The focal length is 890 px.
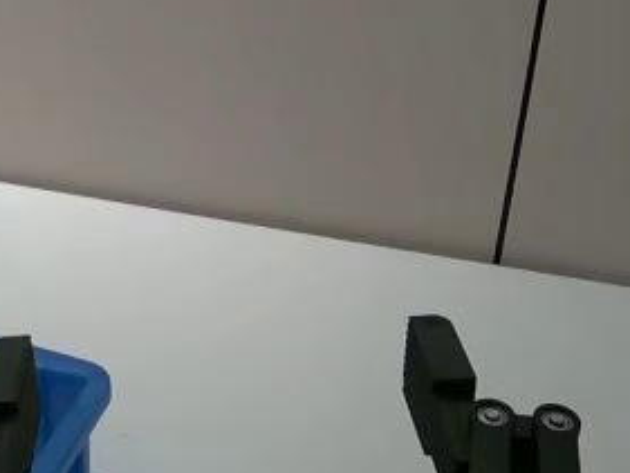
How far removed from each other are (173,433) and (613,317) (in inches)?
10.28

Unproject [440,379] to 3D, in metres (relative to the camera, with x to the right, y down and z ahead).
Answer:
(0.021, 0.024, 0.160)

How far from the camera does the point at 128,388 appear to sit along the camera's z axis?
45.6 cm

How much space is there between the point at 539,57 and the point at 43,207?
0.331 metres

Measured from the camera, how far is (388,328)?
1.688 feet

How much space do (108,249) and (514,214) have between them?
25.4cm

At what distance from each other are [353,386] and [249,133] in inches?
7.33

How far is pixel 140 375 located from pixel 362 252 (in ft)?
0.565

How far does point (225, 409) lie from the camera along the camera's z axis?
1.486ft

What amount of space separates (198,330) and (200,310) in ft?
0.059

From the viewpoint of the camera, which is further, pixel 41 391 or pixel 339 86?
pixel 339 86

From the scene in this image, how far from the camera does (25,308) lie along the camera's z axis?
502 millimetres

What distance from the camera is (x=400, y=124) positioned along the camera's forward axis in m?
0.553

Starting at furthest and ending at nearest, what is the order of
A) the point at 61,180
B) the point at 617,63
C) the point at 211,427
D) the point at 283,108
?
the point at 61,180 → the point at 283,108 → the point at 617,63 → the point at 211,427

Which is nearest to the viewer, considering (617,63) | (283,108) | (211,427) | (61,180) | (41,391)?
(41,391)

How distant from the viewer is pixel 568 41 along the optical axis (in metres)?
0.511

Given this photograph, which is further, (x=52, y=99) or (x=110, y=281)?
(x=52, y=99)

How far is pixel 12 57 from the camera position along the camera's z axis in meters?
0.572

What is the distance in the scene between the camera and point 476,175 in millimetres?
562

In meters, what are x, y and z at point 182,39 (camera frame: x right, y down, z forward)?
(-0.084, -0.125, 0.549)

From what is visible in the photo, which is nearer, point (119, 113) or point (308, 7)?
point (308, 7)

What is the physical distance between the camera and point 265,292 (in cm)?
53.3

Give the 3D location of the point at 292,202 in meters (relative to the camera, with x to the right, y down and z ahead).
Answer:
(-0.016, -0.023, 0.596)
